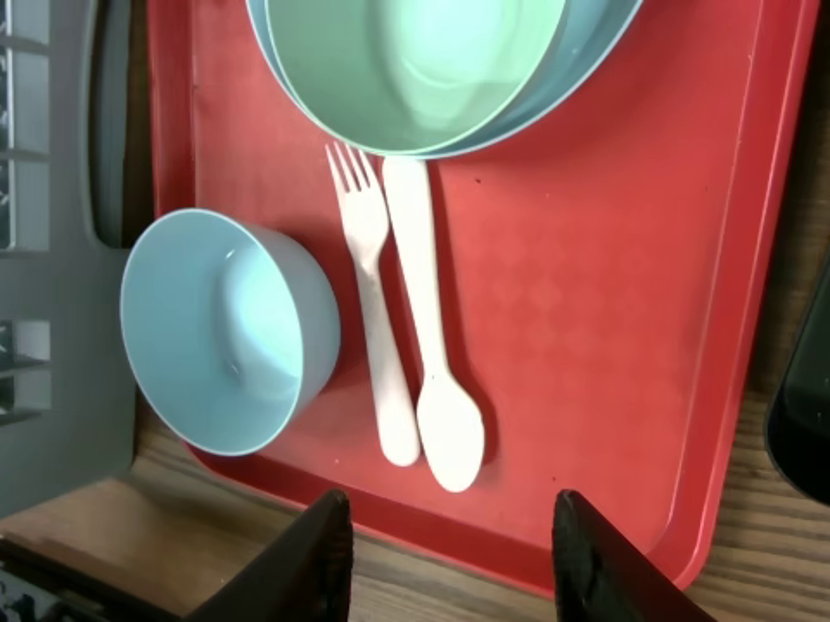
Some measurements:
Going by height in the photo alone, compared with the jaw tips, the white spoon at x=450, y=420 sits higher.
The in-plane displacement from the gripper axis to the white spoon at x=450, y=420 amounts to 1 mm left and 84 mm down.
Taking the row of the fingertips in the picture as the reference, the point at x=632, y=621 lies below it.
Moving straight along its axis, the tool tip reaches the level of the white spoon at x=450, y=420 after 144 mm.
